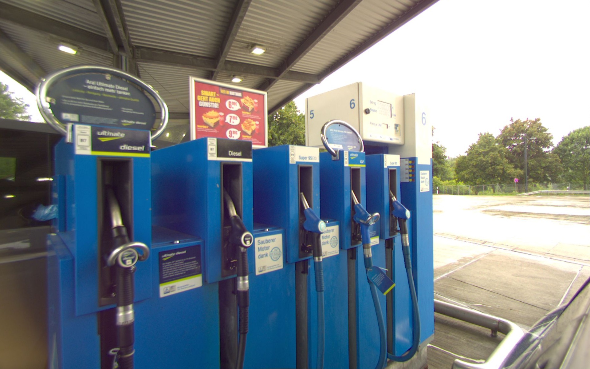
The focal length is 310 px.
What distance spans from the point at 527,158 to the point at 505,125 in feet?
30.4

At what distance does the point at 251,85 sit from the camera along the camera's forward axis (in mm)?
1604

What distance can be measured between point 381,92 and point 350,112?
9.8 inches

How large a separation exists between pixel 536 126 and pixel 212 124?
6237 centimetres

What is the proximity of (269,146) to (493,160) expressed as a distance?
2230 inches

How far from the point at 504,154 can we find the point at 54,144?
58.7m

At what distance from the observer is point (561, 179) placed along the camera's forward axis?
157ft

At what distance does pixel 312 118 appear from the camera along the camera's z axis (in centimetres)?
221

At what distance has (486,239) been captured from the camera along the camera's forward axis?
25.9 feet

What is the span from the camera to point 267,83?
1.44 meters

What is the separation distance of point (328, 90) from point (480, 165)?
57300mm

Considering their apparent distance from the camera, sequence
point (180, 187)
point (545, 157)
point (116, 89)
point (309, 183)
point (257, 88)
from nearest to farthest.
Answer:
point (116, 89), point (257, 88), point (309, 183), point (180, 187), point (545, 157)

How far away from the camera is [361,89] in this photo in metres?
1.84

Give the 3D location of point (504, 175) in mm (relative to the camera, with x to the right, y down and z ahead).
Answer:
(34213, -924, 48968)

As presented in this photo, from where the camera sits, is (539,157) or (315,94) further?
(539,157)

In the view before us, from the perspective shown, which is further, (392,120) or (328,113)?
(328,113)

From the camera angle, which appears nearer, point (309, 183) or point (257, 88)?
point (257, 88)

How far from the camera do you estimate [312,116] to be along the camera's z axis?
86.9 inches

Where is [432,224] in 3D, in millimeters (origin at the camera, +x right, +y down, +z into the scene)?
(5033, 1465, 10823)

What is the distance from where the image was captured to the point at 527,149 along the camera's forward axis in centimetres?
5029

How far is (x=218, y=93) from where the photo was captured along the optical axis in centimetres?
137

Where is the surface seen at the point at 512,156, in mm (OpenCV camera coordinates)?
(38179, -4103, 52607)

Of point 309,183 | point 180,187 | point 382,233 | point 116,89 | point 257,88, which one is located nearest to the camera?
point 116,89
